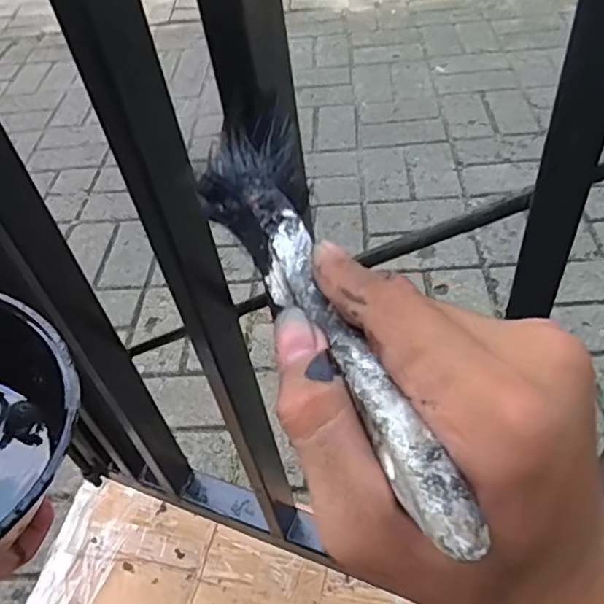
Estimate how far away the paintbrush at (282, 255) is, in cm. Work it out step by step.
Opposite edges: (240, 126), (452, 559)
Real span across the view ≈ 14.7 cm
Apparent span = √((452 − 240)² + (559 − 126)²) = 482 px
Focal length ≈ 580 px
Depth = focal length × real span ÷ apparent span = 580 × 14.7 ÷ 482 = 17.7 cm
